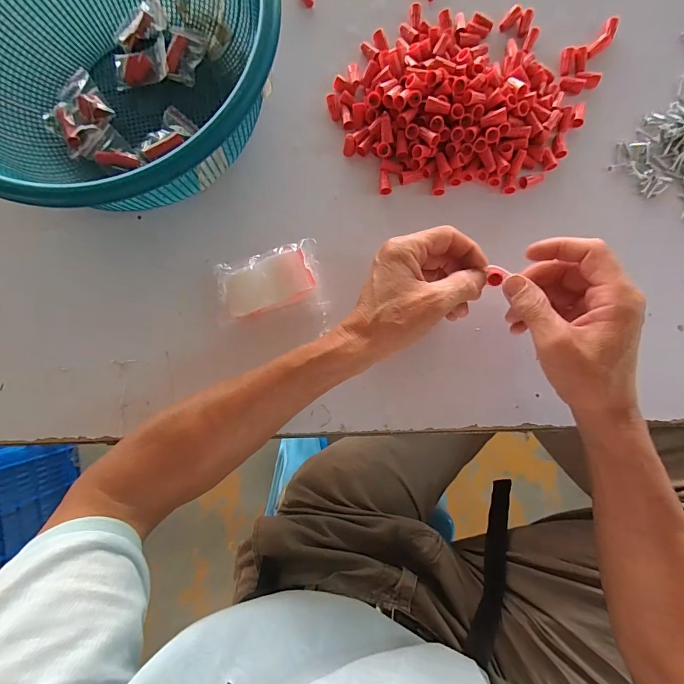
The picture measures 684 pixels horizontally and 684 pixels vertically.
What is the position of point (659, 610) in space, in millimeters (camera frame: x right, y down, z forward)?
(226, 191, 254)

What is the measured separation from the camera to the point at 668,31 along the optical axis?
14.13 inches

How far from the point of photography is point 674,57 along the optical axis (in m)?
0.359

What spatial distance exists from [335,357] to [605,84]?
0.393 metres

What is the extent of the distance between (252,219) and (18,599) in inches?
12.64

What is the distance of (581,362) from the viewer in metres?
0.245

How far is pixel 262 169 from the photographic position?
355 mm

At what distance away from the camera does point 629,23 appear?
35.8cm

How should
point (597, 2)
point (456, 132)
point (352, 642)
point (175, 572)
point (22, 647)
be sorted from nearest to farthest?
point (22, 647), point (352, 642), point (456, 132), point (597, 2), point (175, 572)

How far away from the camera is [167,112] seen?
353 millimetres

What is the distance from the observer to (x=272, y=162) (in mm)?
356

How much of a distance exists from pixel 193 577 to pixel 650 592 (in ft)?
3.886

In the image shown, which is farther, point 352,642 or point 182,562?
point 182,562

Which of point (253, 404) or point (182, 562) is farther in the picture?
point (182, 562)

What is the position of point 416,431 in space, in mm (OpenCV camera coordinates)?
(70, 84, 336)

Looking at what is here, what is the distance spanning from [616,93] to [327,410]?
0.429 meters

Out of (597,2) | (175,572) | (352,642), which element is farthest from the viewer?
(175,572)

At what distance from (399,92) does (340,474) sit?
1.317 feet

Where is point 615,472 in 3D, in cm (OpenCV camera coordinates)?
(19.9, 9.5, 25.9)

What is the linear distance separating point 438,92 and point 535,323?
238mm

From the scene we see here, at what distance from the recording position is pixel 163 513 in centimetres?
28.9

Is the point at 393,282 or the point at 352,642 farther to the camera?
the point at 352,642

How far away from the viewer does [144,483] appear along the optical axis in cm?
27.0
